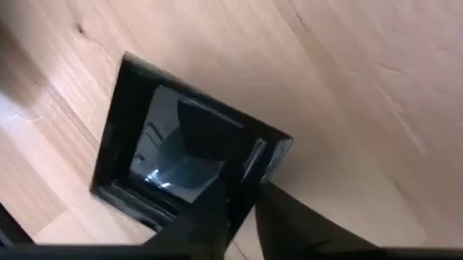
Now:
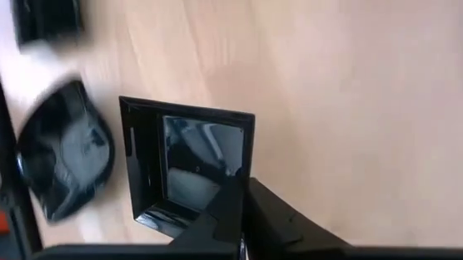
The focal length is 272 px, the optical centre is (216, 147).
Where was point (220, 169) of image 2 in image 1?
moved
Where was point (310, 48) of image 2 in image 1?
out of view
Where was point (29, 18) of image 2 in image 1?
out of view
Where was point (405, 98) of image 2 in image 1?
out of view
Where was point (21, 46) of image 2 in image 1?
out of view
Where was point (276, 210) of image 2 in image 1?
on the gripper
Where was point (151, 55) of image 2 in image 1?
out of view
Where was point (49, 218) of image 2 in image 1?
out of view
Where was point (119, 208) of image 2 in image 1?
[30, 66]
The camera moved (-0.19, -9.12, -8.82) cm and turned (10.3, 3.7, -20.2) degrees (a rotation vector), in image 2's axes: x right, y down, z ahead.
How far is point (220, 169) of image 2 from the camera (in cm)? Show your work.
In image 1: it moved, so can't triangulate
Estimated depth: about 11.7 cm
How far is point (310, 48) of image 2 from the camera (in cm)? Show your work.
In image 1: out of view, so can't triangulate
Estimated depth: about 16.6 cm
